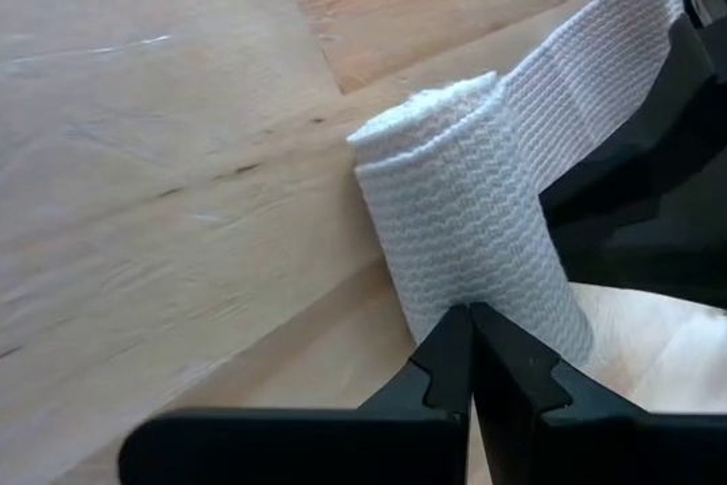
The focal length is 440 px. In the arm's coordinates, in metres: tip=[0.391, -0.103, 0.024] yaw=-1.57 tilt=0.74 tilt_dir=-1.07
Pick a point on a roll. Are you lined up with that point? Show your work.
Roll: at (461, 231)
Spot straight below the gripper: (401, 309)
Gap right in the image ≈ -0.004 m
Gap up in the image ≈ 0.023 m
Image right, in the arm's axes = (cos(yaw), sin(yaw)) = (cos(-1.57), sin(-1.57)) = (0.001, -1.000)
Image up, in the arm's axes = (-sin(yaw), cos(yaw)) = (1.000, 0.001)
Move = gap right × image right + gap up × image up = -0.004 × (0.001, -1.000) + 0.023 × (1.000, 0.001) = (0.023, 0.004) m
Target = tip + move = (0.391, -0.103) + (0.023, 0.004) = (0.414, -0.099) m
Distance to move = √(0.023² + 0.004²) = 0.023 m
Lined up (within 0.02 m)? 0.023 ≥ 0.02, so no
